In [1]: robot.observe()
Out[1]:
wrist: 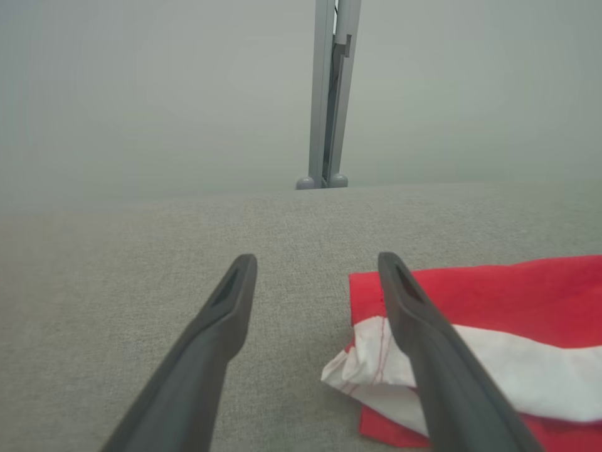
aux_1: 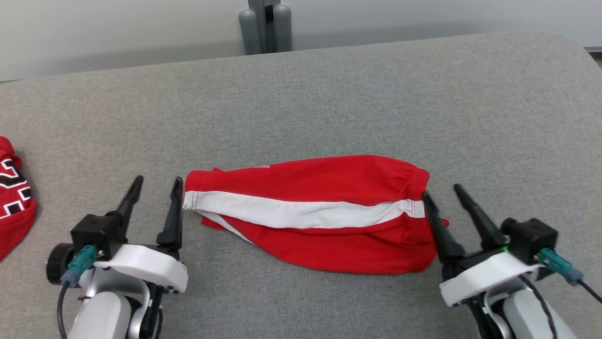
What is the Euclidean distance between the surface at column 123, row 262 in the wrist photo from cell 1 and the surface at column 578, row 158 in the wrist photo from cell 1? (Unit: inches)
The segment joining the surface at column 123, row 262 in the wrist photo from cell 1 and the surface at column 578, row 158 in the wrist photo from cell 1 has a length of 38.7 inches.

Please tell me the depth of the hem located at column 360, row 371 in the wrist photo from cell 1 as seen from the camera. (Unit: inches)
The camera depth at the hem located at column 360, row 371 in the wrist photo from cell 1 is 4.4 inches.

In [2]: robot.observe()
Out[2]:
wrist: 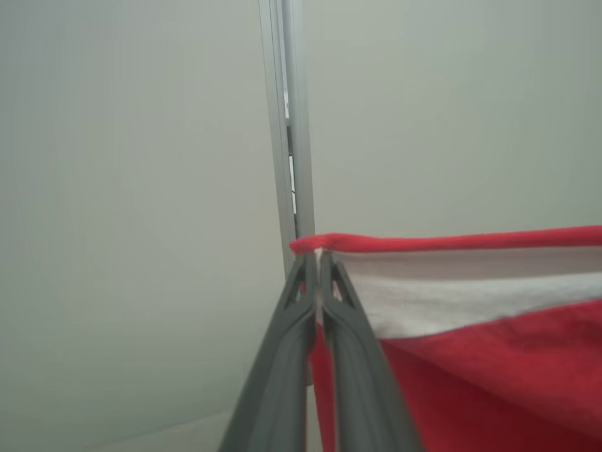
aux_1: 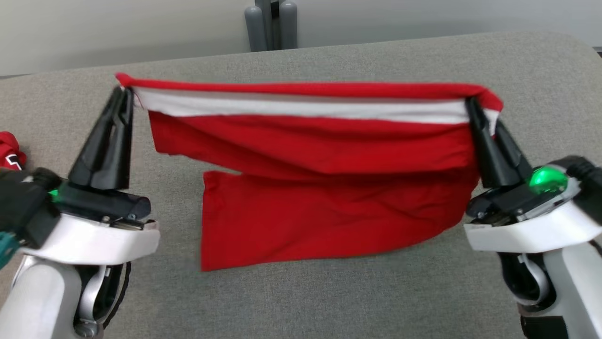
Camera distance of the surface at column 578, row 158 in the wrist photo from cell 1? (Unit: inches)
The surface at column 578, row 158 in the wrist photo from cell 1 is at a depth of 28.2 inches.

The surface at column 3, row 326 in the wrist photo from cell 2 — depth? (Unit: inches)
The distance between the lens and the surface at column 3, row 326 in the wrist photo from cell 2 is 21.2 inches.

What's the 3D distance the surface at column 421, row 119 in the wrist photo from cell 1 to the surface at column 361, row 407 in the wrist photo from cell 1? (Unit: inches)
The real-world distance between the surface at column 421, row 119 in the wrist photo from cell 1 and the surface at column 361, row 407 in the wrist photo from cell 1 is approximately 23.8 inches.

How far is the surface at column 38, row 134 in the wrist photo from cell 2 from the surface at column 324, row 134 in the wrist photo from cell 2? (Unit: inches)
As the crow flies, the surface at column 38, row 134 in the wrist photo from cell 2 to the surface at column 324, row 134 in the wrist photo from cell 2 is 18.9 inches.

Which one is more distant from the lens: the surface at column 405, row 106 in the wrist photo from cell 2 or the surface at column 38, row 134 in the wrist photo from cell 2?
Of the surface at column 405, row 106 in the wrist photo from cell 2 and the surface at column 38, row 134 in the wrist photo from cell 2, the camera is farther from the surface at column 405, row 106 in the wrist photo from cell 2.

